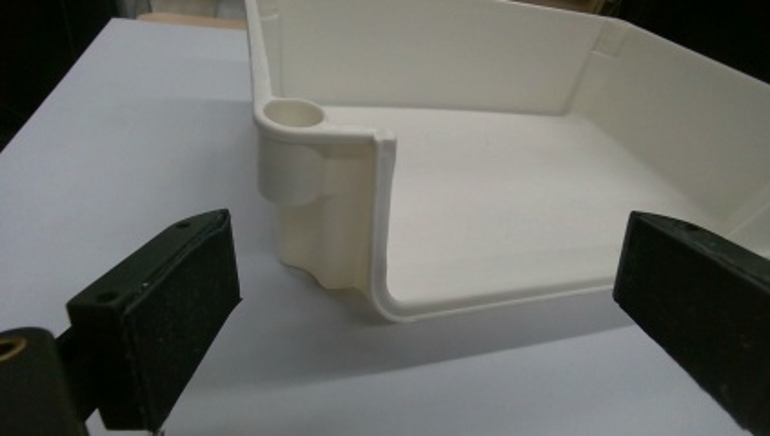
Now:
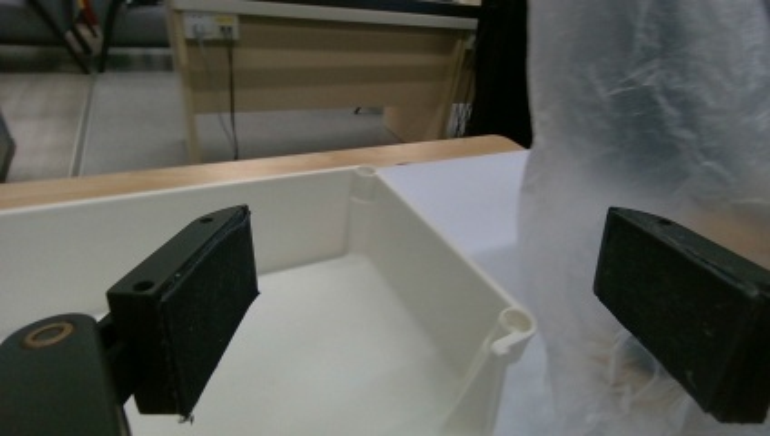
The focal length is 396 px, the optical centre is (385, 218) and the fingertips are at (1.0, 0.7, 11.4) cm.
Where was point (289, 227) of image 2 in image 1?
[520, 67]
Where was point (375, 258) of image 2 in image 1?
[602, 119]
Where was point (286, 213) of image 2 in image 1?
[520, 48]
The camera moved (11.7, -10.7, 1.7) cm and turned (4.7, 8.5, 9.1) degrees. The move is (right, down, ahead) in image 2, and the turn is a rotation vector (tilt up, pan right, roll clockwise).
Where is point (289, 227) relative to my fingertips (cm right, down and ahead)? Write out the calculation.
In image 1: (520, 67)
Lens distortion: small
Corrected for the turn = (520, 67) rotated by (-4.7, -8.5, -9.1) degrees = (433, 94)
Disparity in x = 433 - 289 = 144 px
Pixels from centre = 433 - 385 = 48 px
Depth = (focal length * move right - pixels from centre * move ahead) / disparity = (396 * 11.7 - 48 * 1.7) / 144 = (4633.2 - 81.6) / 144 = 4551.6 / 144 = 31.6 cm
Right of the camera = (x - centre x) * depth / focal length = (289 - 385) * 31.6 / 396 = -7.7 cm
Down from the camera = (y - centre y) * depth / focal length = (227 - 218) * 31.6 / 396 = 0.7 cm
Offset = (right, down, depth) - fingertips = (-7.7, 0.7, 31.6) - (1.0, 0.7, 11.4) = (-8.7, 0.0, 20.2) cm
If I closed now, would that point be between the fingertips? no
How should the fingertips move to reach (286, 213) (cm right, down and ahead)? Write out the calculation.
In image 1: (520, 48)
Lens distortion: small
Corrected for the turn = (520, 48) rotated by (-4.7, -8.5, -9.1) degrees = (430, 77)
Disparity in x = 430 - 286 = 144 px
Pixels from centre = 430 - 385 = 45 px
Depth = (focal length * move right - pixels from centre * move ahead) / disparity = (396 * 11.7 - 45 * 1.7) / 144 = (4633.2 - 76.5) / 144 = 4556.7 / 144 = 31.6 cm
Right of the camera = (x - centre x) * depth / focal length = (286 - 385) * 31.6 / 396 = -7.9 cm
Down from the camera = (y - centre y) * depth / focal length = (213 - 218) * 31.6 / 396 = -0.4 cm
Offset = (right, down, depth) - fingertips = (-7.9, -0.4, 31.6) - (1.0, 0.7, 11.4) = (-8.9, -1.1, 20.2) cm
If I closed now, would that point be between the fingertips? no
